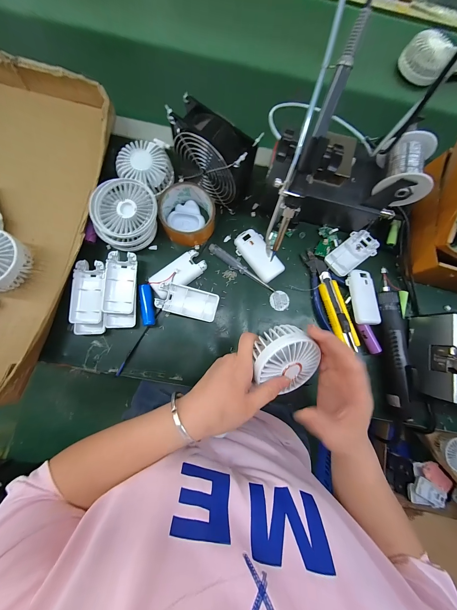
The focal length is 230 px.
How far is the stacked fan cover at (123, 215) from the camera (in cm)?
35.5
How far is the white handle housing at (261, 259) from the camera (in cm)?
38.4
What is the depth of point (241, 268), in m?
0.38
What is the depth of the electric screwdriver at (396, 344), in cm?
35.8
